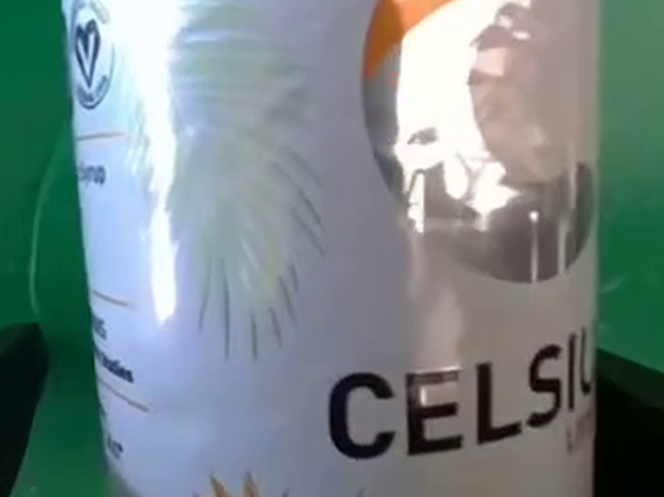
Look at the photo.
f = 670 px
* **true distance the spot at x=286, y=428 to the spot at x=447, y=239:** 0.02 metres
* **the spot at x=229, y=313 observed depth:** 0.06 metres
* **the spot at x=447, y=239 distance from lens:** 0.06 metres
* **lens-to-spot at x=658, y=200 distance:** 0.12 metres
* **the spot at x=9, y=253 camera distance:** 0.10 metres
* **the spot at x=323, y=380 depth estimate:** 0.06 metres
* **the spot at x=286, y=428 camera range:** 0.06 metres
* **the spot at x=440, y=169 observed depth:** 0.06 metres
